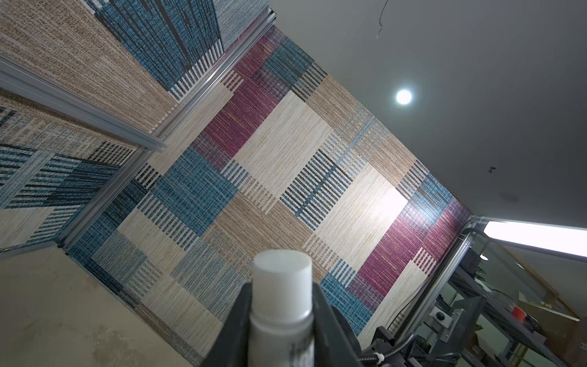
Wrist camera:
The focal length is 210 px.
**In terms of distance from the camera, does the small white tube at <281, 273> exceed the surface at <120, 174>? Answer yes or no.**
no

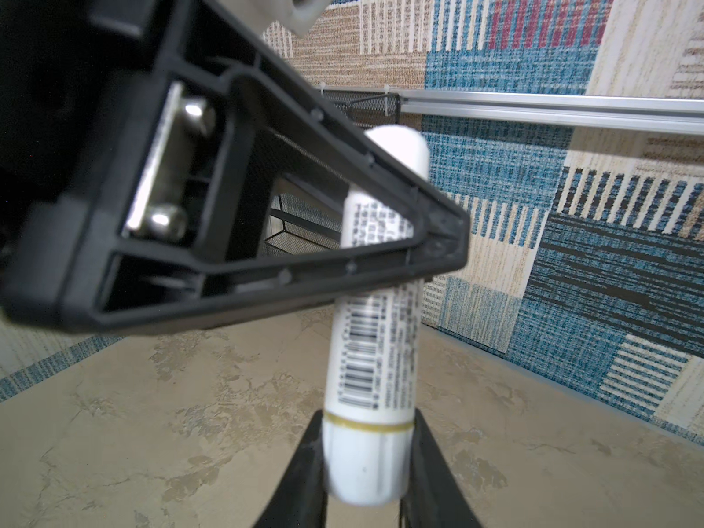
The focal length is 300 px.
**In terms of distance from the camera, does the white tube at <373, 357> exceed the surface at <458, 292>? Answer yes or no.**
no

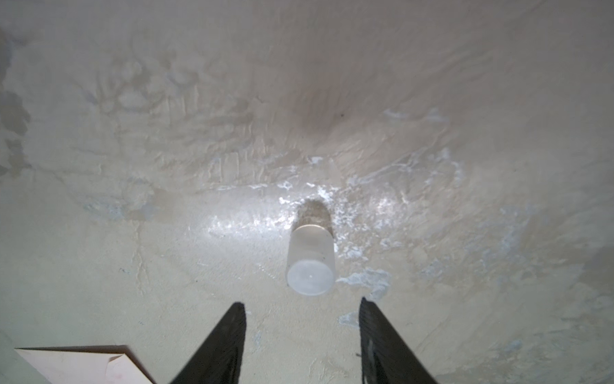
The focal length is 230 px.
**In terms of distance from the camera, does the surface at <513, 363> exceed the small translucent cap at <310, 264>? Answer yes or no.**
yes

